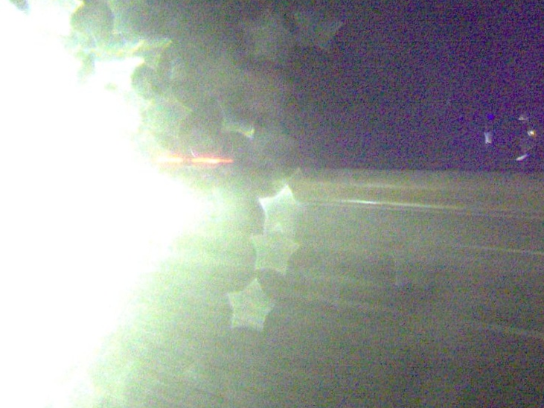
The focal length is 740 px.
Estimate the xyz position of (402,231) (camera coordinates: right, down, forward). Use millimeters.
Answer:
(2134, 427, 12028)

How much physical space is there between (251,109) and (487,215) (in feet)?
209

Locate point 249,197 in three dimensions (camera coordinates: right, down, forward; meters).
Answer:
(-0.56, -0.18, 19.76)

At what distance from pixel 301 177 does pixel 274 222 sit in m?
5.07

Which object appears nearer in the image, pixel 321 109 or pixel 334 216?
pixel 334 216

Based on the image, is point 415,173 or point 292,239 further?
point 415,173

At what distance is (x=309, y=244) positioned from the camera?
426 inches

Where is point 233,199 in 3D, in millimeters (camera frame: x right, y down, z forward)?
(-1001, -131, 19723)

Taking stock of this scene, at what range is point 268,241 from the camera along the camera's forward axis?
11196mm

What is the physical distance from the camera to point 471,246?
1006cm

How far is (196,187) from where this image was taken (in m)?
21.4

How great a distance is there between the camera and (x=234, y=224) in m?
13.5

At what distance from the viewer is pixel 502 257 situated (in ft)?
30.9

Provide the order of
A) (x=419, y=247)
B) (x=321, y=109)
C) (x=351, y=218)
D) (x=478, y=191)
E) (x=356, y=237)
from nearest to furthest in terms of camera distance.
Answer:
(x=419, y=247), (x=356, y=237), (x=351, y=218), (x=478, y=191), (x=321, y=109)

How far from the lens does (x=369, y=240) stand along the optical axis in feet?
36.1

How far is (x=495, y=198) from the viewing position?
49.2ft

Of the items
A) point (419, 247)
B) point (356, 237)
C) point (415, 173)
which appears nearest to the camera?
point (419, 247)

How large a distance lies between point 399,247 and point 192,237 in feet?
11.4

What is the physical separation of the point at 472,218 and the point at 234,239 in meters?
4.89

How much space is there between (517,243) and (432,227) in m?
2.44

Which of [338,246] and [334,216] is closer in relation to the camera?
[338,246]

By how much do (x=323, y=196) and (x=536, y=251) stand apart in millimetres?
8871

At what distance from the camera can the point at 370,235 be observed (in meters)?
11.6
